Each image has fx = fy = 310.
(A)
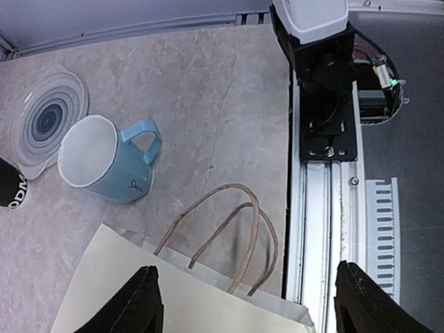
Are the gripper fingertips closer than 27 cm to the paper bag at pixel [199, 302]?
yes
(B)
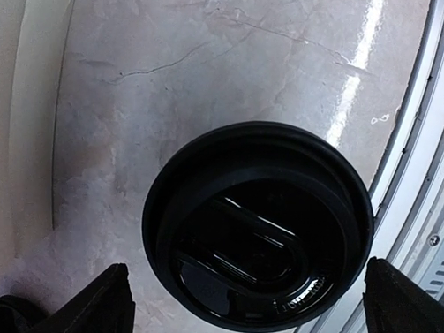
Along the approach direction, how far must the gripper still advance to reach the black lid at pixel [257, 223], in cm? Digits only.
1.3
